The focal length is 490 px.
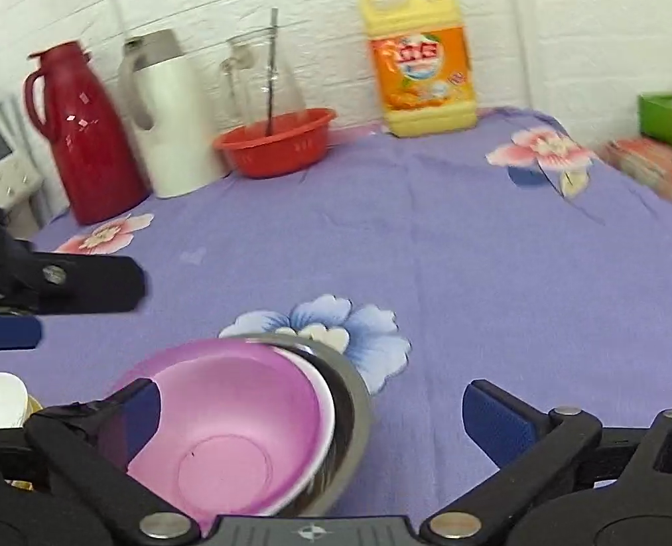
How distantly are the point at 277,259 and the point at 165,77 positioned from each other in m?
0.395

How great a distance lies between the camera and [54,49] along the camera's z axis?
0.623m

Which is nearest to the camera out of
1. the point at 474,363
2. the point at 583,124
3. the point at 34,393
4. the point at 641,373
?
the point at 641,373

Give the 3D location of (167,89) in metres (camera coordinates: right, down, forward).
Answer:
(-0.243, -0.266, 0.653)

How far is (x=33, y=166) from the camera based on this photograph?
2.754 feet

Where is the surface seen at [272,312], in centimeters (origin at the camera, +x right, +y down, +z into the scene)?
(-4.6, 2.9, 36.1)

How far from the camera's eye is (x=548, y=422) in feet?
0.303

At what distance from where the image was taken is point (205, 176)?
0.723 metres

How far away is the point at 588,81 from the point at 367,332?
0.715 metres

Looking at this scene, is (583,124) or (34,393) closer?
(34,393)

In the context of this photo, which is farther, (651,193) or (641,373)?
(651,193)

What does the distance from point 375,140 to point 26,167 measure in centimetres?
67.1

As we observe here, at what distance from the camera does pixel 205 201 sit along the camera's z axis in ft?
2.142

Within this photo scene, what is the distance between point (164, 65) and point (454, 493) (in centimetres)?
67.3

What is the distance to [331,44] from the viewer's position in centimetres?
75.0

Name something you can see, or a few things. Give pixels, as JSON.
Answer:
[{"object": "pink bowl", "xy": [235, 426]}, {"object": "steel bowl", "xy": [348, 393]}]

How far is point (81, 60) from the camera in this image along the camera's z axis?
2.169 ft

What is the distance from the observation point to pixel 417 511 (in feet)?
0.620
